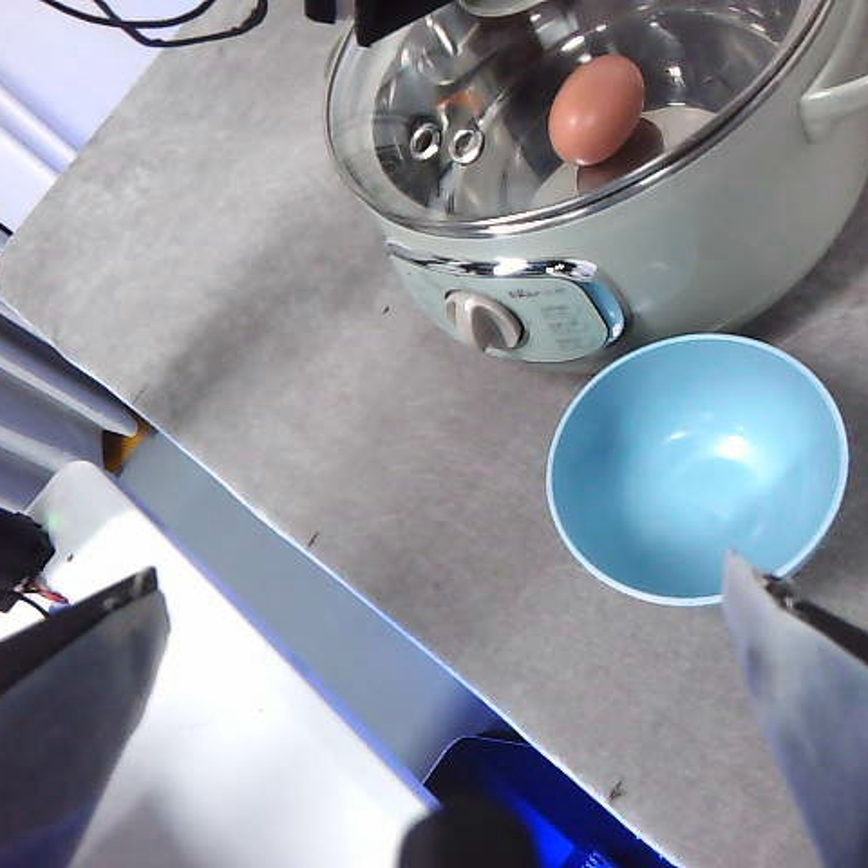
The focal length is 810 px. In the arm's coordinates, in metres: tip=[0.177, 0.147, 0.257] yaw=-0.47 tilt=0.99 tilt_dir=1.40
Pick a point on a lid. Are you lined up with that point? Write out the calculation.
Lid: pixel (458, 89)
Spot straight below the gripper: (701, 801)
Error right in the image ~ -0.060 m
Error up in the image ~ 0.342 m
Image right, in the arm's axes = (cos(yaw), sin(yaw)) = (cos(-0.47), sin(-0.47)) = (0.892, -0.453)
Image up, in the arm's axes = (-sin(yaw), cos(yaw)) = (0.453, 0.892)
Move = error right * image right + error up * image up = -0.060 * (0.892, -0.453) + 0.342 * (0.453, 0.892) = (0.101, 0.332) m
Target = tip + move = (0.177, 0.147) + (0.101, 0.332) = (0.278, 0.479) m
Distance to move = sqrt(0.101**2 + 0.332**2) = 0.347 m
Lined up (within 0.02 m)? 0.347 >= 0.02, so no
